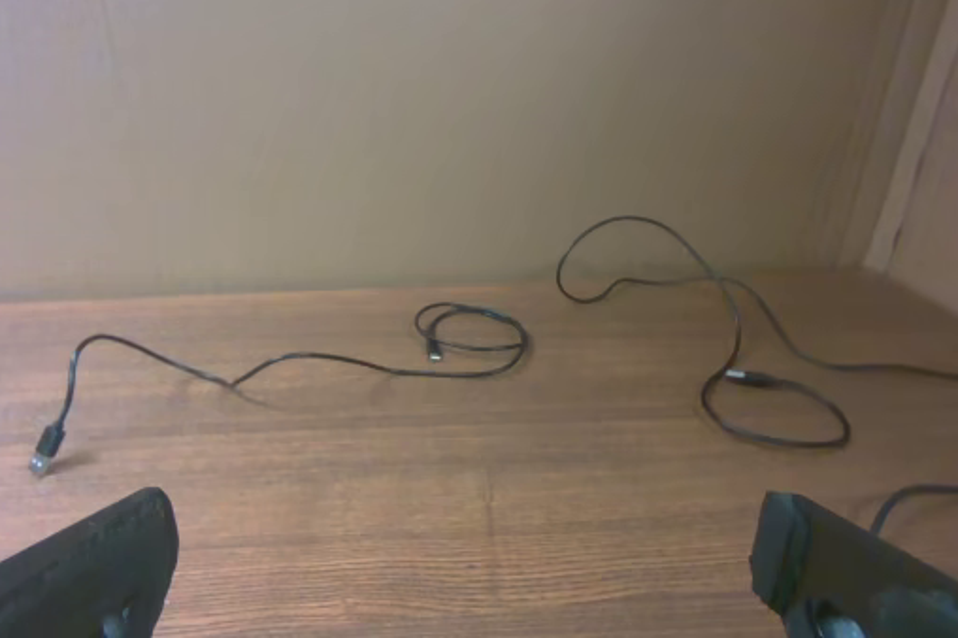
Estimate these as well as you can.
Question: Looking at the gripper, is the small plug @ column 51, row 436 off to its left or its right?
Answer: left

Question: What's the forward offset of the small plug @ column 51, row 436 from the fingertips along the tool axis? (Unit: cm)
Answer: 23.6 centimetres

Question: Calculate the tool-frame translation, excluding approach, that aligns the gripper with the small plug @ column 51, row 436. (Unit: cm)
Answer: left by 26.8 centimetres; down by 16.7 centimetres

